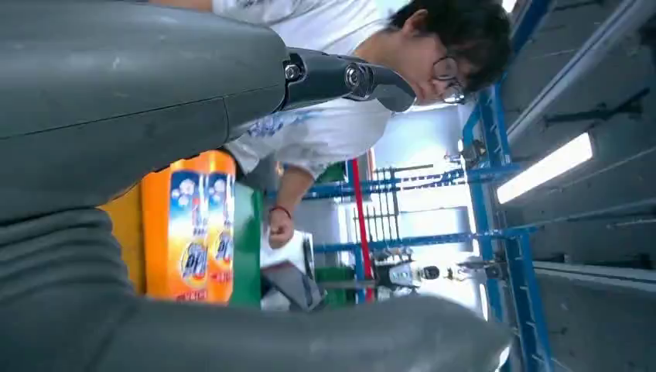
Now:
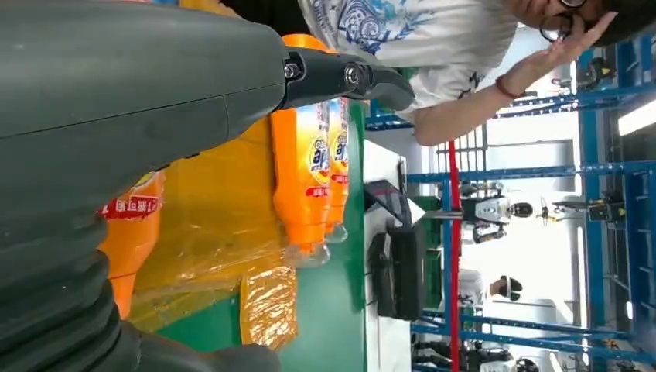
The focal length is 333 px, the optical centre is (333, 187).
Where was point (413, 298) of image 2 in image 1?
out of view
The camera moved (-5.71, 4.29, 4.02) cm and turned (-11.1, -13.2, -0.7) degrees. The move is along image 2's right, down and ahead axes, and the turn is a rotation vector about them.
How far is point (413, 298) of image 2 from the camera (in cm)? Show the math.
In image 1: out of view, so can't triangulate
Depth by eye ≈ 89.5 cm
